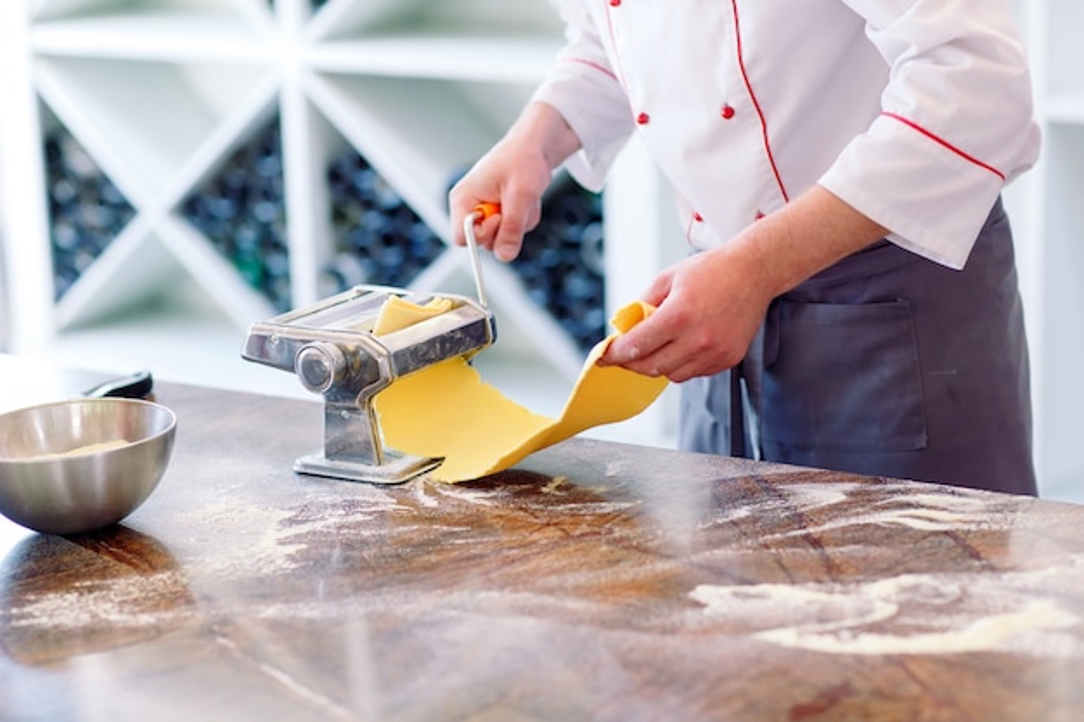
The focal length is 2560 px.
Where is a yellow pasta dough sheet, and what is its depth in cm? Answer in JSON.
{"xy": [489, 414], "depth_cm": 209.2}
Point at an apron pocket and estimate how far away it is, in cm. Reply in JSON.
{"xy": [842, 378], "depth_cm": 230.6}
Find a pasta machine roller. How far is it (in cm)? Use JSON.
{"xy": [364, 369], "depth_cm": 201.4}
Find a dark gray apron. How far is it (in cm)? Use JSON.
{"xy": [883, 373], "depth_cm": 229.3}
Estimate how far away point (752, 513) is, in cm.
191.7
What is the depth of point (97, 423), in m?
2.02
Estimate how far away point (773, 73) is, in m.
2.22
